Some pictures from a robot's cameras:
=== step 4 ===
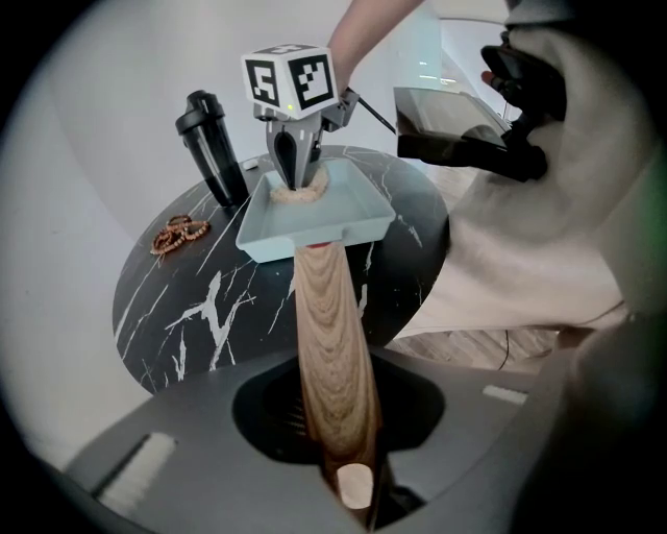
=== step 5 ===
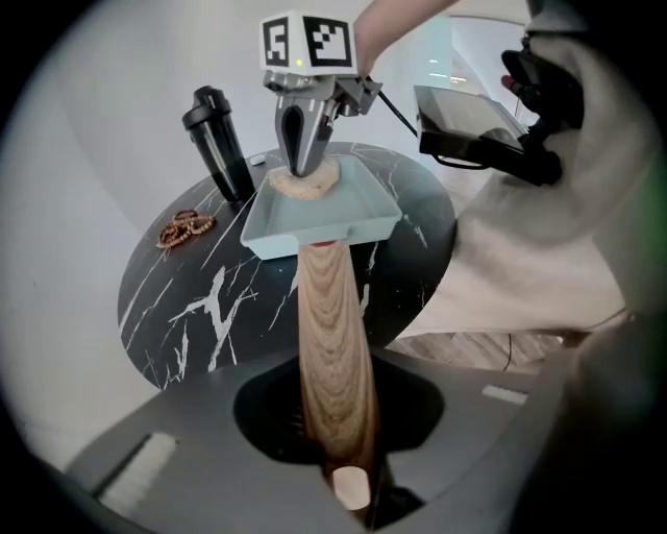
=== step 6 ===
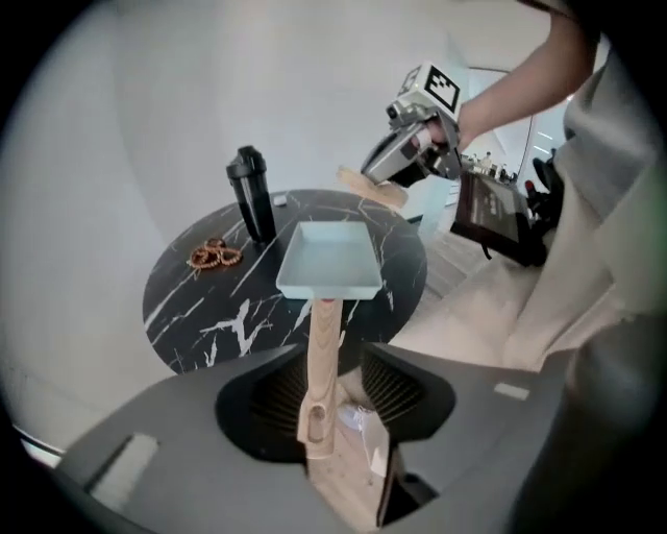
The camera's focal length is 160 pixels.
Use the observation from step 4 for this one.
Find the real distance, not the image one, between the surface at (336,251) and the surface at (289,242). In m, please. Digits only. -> 0.057
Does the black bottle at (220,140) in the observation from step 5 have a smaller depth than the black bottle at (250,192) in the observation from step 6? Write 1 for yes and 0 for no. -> 1
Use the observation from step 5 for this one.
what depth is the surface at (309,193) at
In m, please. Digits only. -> 0.201
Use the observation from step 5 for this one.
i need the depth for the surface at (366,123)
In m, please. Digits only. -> 0.818
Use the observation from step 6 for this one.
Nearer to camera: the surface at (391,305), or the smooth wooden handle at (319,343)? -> smooth wooden handle at (319,343)
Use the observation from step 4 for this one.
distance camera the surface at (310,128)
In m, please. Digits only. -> 0.154
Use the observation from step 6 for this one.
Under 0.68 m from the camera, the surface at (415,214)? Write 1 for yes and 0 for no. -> 0
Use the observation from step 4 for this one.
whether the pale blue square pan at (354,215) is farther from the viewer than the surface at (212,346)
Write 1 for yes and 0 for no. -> 1
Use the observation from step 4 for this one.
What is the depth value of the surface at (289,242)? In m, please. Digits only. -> 0.149
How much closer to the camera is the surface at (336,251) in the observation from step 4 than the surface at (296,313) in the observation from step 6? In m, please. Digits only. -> 0.117
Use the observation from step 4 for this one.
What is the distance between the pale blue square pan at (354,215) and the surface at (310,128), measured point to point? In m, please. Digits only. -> 0.124
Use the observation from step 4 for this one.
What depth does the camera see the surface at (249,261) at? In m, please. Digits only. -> 0.174
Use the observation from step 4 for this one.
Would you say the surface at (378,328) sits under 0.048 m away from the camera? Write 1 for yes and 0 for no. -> 0
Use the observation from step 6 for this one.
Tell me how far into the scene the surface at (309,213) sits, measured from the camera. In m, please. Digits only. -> 0.488
